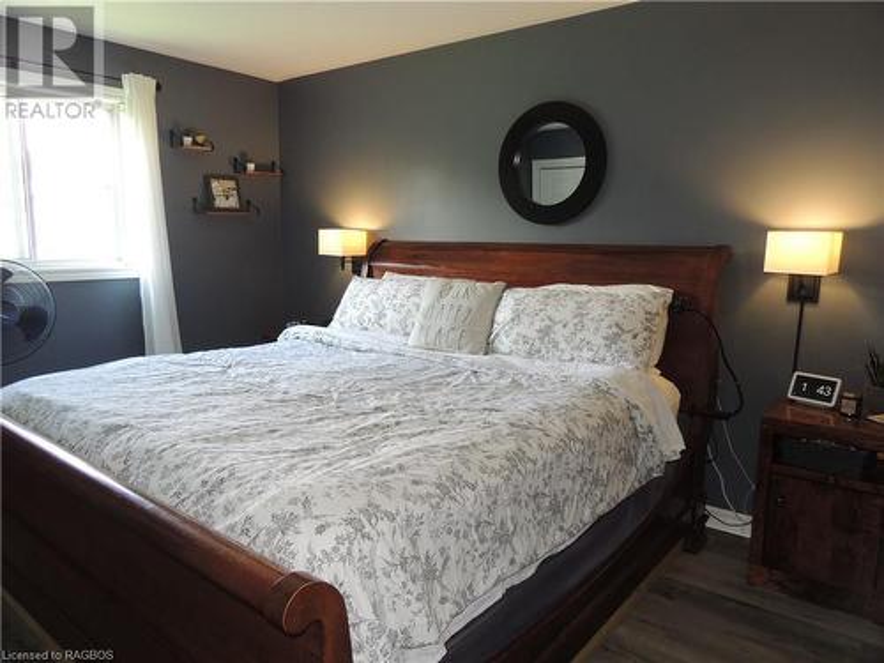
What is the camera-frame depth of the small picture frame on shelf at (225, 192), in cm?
408.6
